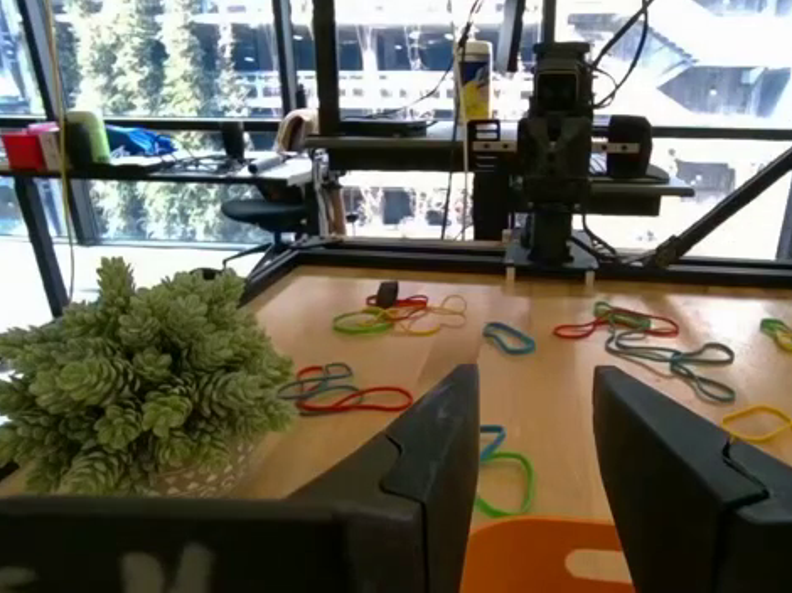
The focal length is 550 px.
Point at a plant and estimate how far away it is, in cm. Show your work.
Position in the image: (150, 374)
Endpoints: (69, 307), (172, 469)
Size in the image = √((172 - 69)² + (469 - 307)²) = 192 px
True size ≈ 10.2 cm
Distance = focal length × true size / size in the image = 550 × 10.2 / 192 = 29.2 cm
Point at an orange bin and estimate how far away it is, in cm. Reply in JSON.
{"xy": [521, 548], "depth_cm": 22.3}
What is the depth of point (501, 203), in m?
1.04
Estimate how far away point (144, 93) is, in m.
2.88
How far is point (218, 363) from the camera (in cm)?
28.7
